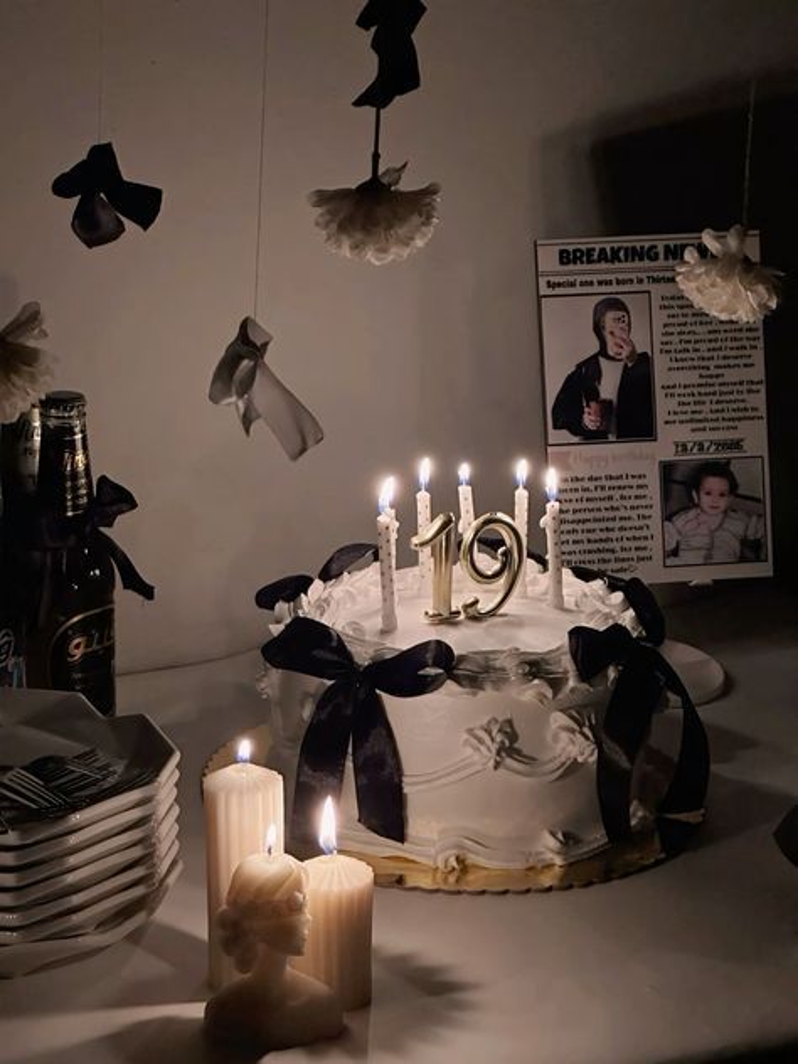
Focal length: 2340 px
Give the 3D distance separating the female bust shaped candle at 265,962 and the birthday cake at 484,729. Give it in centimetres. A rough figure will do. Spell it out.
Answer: Twenty centimetres
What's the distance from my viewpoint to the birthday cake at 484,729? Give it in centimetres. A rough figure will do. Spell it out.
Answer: One hundred twenty-five centimetres
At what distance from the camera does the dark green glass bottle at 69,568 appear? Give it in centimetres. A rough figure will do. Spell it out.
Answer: One hundred thirty-eight centimetres
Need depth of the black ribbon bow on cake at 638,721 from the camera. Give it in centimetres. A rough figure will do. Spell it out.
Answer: One hundred twenty-seven centimetres
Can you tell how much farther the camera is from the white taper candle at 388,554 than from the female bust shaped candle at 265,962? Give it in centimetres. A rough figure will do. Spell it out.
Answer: Twenty centimetres
